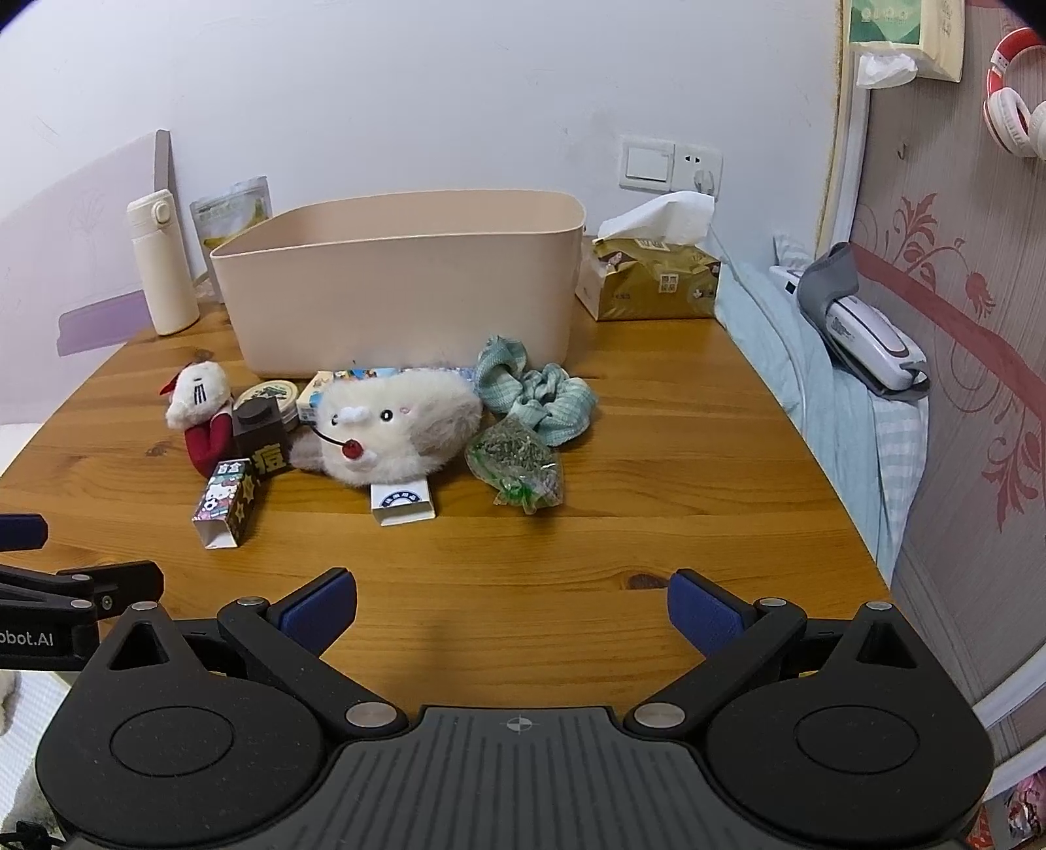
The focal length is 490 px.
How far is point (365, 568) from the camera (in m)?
0.235
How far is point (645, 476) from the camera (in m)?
0.290
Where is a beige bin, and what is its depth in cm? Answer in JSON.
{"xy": [406, 280], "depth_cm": 30.2}
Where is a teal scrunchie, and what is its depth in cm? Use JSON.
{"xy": [537, 391], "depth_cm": 32.6}
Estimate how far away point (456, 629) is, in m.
0.210
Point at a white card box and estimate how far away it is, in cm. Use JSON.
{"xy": [402, 503], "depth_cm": 25.1}
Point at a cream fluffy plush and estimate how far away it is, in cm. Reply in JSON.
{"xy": [391, 425], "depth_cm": 24.7}
